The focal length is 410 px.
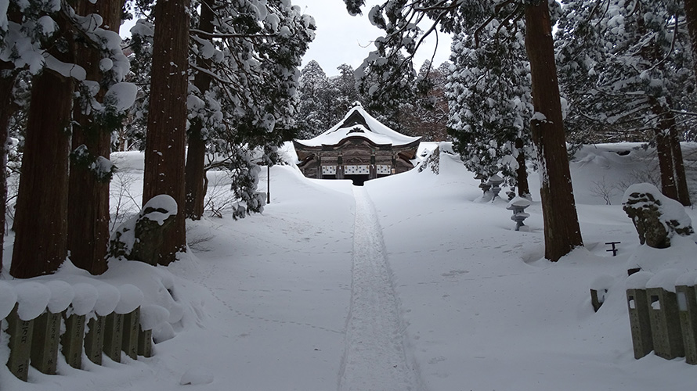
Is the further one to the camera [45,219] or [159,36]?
[159,36]

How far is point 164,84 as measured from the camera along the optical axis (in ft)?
19.4

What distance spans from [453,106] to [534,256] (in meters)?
11.8

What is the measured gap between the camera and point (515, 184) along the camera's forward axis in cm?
1356

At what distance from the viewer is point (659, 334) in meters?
3.27

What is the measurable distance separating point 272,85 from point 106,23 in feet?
16.1

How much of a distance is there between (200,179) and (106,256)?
179 inches

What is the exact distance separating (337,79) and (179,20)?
41520 millimetres

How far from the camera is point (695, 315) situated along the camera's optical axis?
301 centimetres

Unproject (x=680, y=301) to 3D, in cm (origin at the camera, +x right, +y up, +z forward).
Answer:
(250, -80, 310)

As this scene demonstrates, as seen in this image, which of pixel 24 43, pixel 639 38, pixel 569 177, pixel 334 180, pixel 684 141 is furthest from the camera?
pixel 334 180

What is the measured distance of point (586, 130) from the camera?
47.0 ft

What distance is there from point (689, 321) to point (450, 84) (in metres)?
17.8

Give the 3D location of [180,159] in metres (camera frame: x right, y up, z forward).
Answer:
(-2.46, 0.52, 6.01)

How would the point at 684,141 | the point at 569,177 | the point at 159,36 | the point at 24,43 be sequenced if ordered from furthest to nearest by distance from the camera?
1. the point at 684,141
2. the point at 569,177
3. the point at 159,36
4. the point at 24,43

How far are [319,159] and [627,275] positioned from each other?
89.4ft

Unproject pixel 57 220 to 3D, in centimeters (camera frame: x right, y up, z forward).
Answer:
(-287, -25, 405)

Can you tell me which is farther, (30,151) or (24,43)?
(30,151)

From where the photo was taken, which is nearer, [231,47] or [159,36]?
[159,36]

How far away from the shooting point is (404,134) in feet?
136

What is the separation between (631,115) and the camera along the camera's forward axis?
15.0 m

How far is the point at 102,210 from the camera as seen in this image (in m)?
4.73

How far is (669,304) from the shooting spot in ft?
10.5
